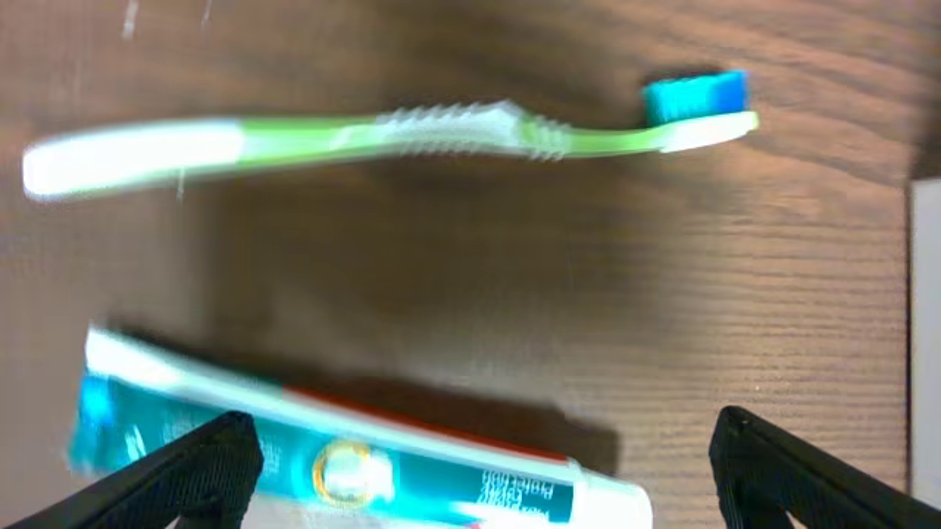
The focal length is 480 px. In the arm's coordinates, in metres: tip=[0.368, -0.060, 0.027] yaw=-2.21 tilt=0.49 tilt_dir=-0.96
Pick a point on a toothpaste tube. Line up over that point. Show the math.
Toothpaste tube: pixel (350, 457)
Where the gripper would land: (449, 387)
Offset right in the image ≈ -0.025 m
Offset up in the image ≈ -0.012 m
Image right, in the arm's axes = (cos(yaw), sin(yaw)) = (cos(-2.21), sin(-2.21)) = (-0.597, -0.803)
Image up, in the arm's axes = (-sin(yaw), cos(yaw)) = (0.803, -0.597)
Move = offset right × image right + offset up × image up = -0.025 × (-0.597, -0.803) + (-0.012) × (0.803, -0.597) = (0.005, 0.027) m
Goal = tip + move = (0.368, -0.060) + (0.005, 0.027) = (0.373, -0.033) m
Distance to move = √(0.005² + 0.027²) = 0.027 m
Lined up before the move (within 0.02 m)? 0.027 ≥ 0.02, so no
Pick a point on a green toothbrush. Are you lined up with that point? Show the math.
Green toothbrush: pixel (106, 160)
Where the gripper would land: (449, 387)
Offset right in the image ≈ -0.086 m
Offset up in the image ≈ 0.059 m
Image right, in the arm's axes = (cos(yaw), sin(yaw)) = (cos(-2.21), sin(-2.21)) = (-0.597, -0.803)
Image up, in the arm's axes = (-sin(yaw), cos(yaw)) = (0.803, -0.597)
Move = offset right × image right + offset up × image up = -0.086 × (-0.597, -0.803) + 0.059 × (0.803, -0.597) = (0.099, 0.034) m
Goal = tip + move = (0.368, -0.060) + (0.099, 0.034) = (0.467, -0.026) m
Distance to move = √(0.099² + 0.034²) = 0.105 m
Lined up (within 0.02 m)? 0.105 ≥ 0.02, so no
